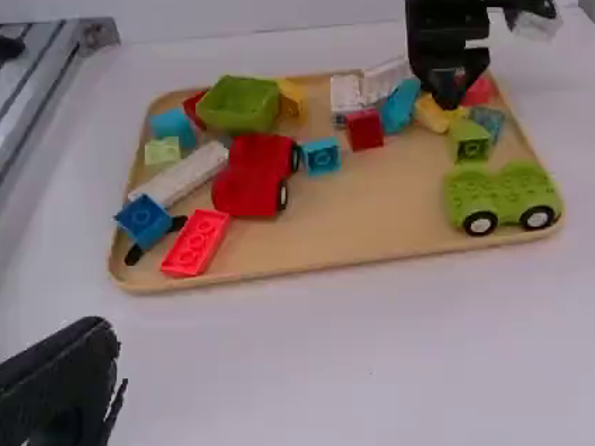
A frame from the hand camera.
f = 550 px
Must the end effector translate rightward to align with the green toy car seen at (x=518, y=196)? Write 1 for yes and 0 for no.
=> 1
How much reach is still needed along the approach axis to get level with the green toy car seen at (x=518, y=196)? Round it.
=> Approximately 32 centimeters.
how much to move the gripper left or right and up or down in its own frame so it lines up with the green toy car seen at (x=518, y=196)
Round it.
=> Right 12 centimeters and down 17 centimeters.
